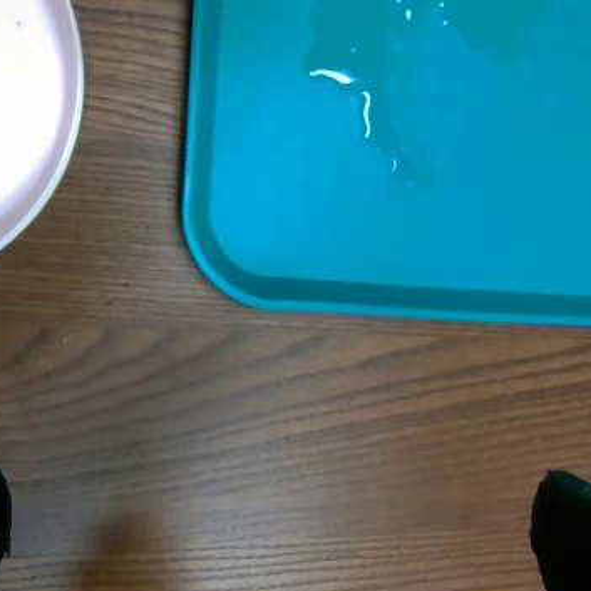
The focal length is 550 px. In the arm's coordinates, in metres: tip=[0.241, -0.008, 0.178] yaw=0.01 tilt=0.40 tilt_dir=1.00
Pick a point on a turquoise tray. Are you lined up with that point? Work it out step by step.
Turquoise tray: pixel (476, 159)
Spot straight below the gripper: (185, 324)
Error right in the picture ≈ 0.158 m
Error up in the picture ≈ 0.087 m
Picture right, in the arm's axes = (cos(yaw), sin(yaw)) = (cos(0.01), sin(0.01)) = (1.000, 0.010)
Picture up, in the arm's axes = (-sin(yaw), cos(yaw)) = (-0.010, 1.000)
Move = error right × picture right + error up × picture up = 0.158 × (1.000, 0.010) + 0.087 × (-0.010, 1.000) = (0.157, 0.089) m
Target = tip + move = (0.241, -0.008) + (0.157, 0.089) = (0.398, 0.081) m
Length of the move = √(0.157² + 0.089²) = 0.180 m
Lined up (within 0.02 m)? 0.180 ≥ 0.02, so no
